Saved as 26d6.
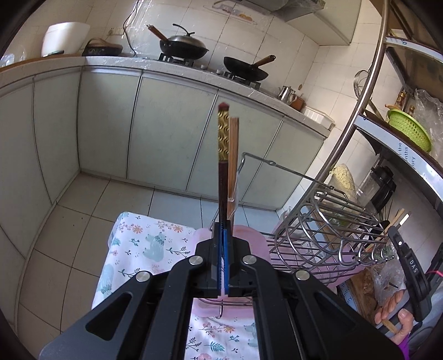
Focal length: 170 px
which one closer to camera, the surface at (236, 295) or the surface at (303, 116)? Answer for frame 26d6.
The surface at (236, 295)
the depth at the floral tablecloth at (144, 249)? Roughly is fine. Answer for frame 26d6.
Approx. 263 millimeters
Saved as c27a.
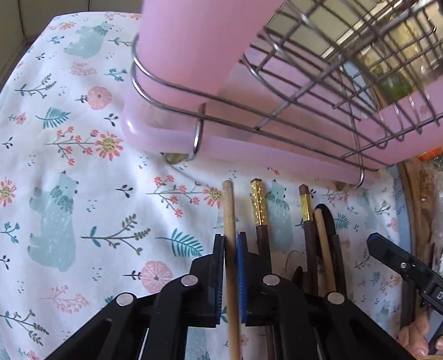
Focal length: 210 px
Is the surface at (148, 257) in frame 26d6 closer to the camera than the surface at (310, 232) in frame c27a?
No
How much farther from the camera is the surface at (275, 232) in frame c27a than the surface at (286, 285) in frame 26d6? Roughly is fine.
65 millimeters
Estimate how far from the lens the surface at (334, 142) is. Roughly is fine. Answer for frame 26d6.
Approx. 897 millimeters
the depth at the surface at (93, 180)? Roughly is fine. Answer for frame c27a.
Approx. 97 millimeters
